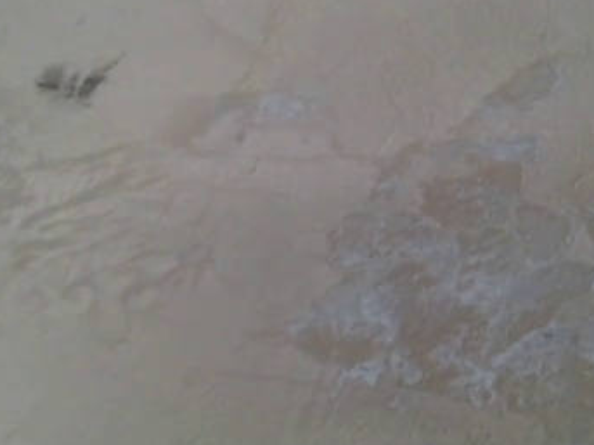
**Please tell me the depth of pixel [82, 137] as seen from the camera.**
I'd estimate 24.3 centimeters.

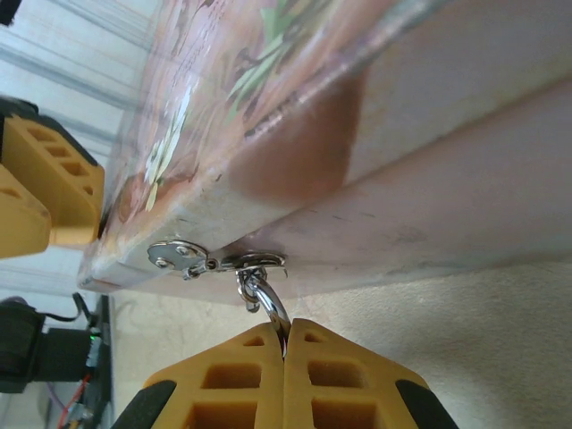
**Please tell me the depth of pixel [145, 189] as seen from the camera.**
I'd estimate 9.1 centimeters.

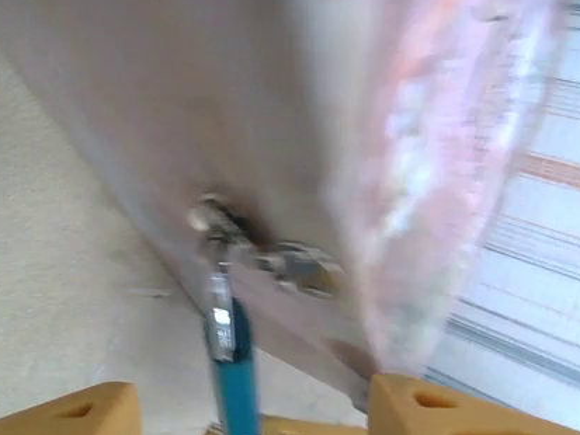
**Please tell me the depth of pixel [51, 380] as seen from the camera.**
I'd estimate 16.6 centimeters.

